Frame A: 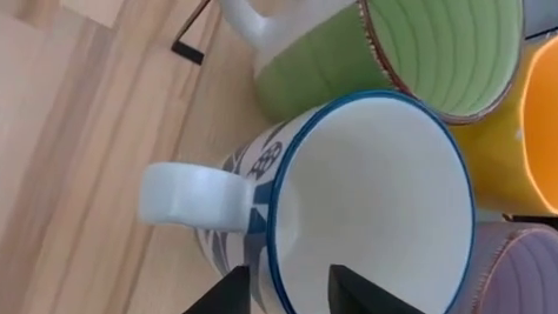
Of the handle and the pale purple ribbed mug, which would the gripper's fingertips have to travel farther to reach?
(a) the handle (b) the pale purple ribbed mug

(b)

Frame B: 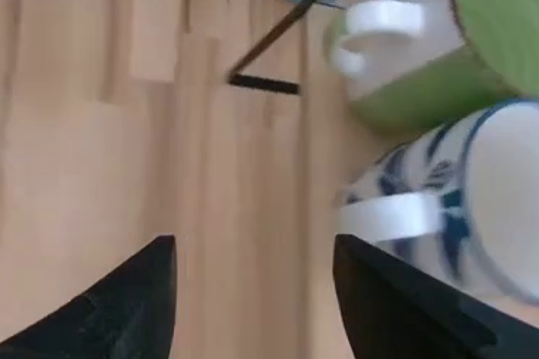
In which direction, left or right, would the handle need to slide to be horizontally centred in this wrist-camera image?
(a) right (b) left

(b)

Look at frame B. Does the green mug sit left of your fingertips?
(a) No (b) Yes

(a)

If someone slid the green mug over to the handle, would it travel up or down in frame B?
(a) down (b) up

(b)

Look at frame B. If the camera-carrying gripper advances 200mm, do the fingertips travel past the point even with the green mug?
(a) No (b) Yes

(b)

